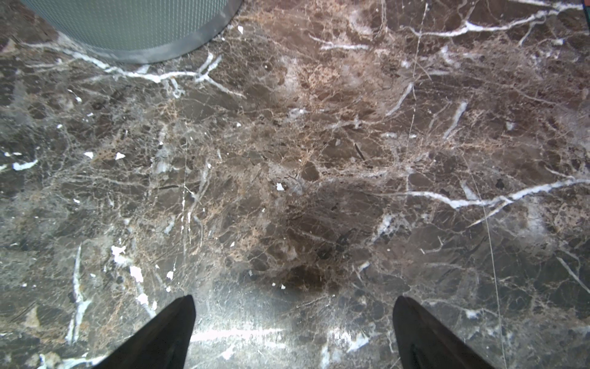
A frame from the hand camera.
**Question:** For this image, determine the depth of the spot at x=144, y=116. In centimetres, please.
**Answer:** It's about 19.6 cm away.

**Question:** Looking at this photo, what's the depth of the spot at x=416, y=320 in centimetres?
**Answer:** The depth is 7.6 cm.

**Question:** I'd like the distance from the camera to the spot at x=273, y=275. In centimetres, please.
**Answer:** Depth: 17.5 cm.

**Question:** Find out if the spot at x=356, y=21 is farther than 10 cm from the camera
True or false?
**Answer:** True.

**Question:** Estimate depth: the spot at x=493, y=334. In centimetres, please.
**Answer:** Its depth is about 16.8 cm.

**Question:** What's the distance from my viewpoint to the spot at x=378, y=216 in centimetres?
**Answer:** The depth is 18.2 cm.

**Question:** please estimate depth for the spot at x=170, y=134
In centimetres, please.
**Answer:** The depth is 19.3 cm.

